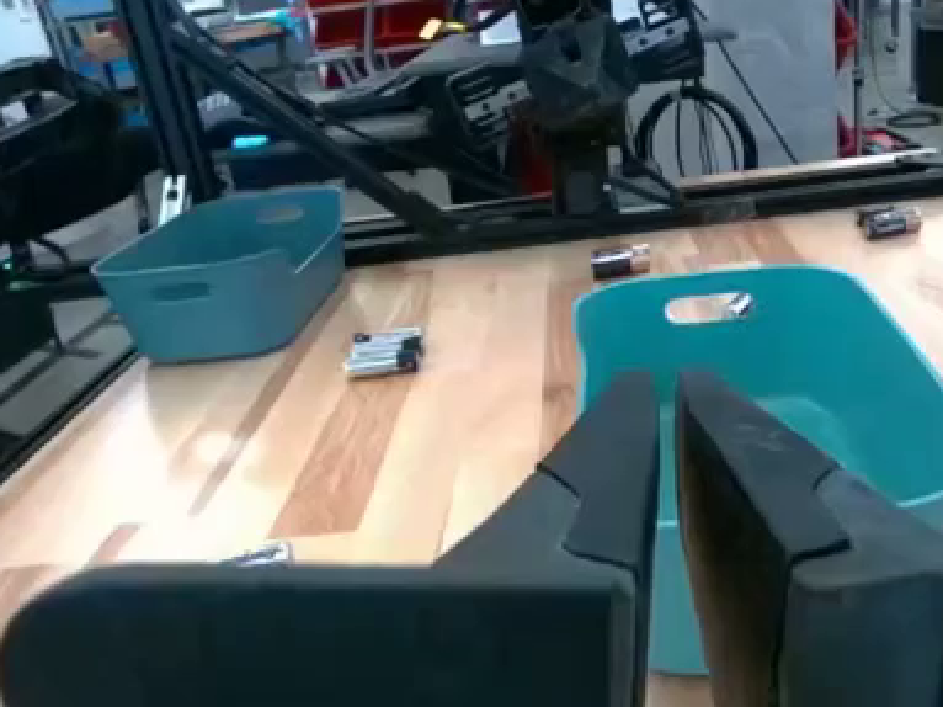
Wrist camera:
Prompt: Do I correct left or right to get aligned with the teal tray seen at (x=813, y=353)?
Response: right

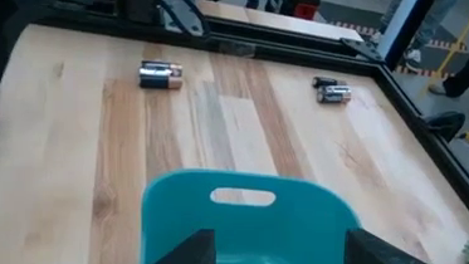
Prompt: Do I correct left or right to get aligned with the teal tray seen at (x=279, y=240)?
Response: right

